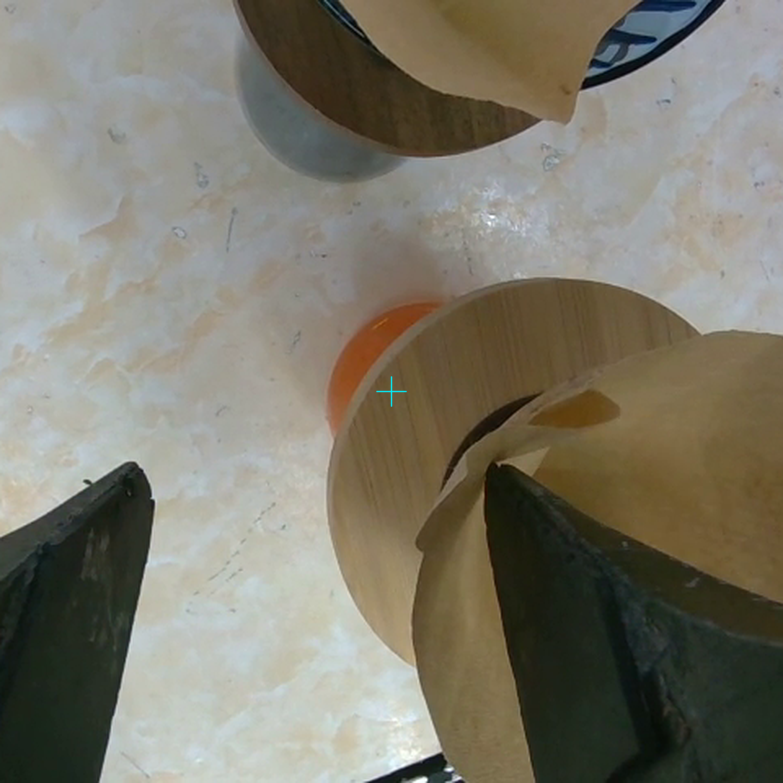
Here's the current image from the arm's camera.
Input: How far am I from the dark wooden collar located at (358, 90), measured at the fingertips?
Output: 9.2 centimeters
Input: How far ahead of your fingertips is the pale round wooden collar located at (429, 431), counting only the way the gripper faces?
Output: 2.8 centimeters
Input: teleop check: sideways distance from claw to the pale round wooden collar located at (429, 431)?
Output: 2.9 centimeters right
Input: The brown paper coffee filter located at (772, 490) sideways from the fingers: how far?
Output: 8.3 centimeters right
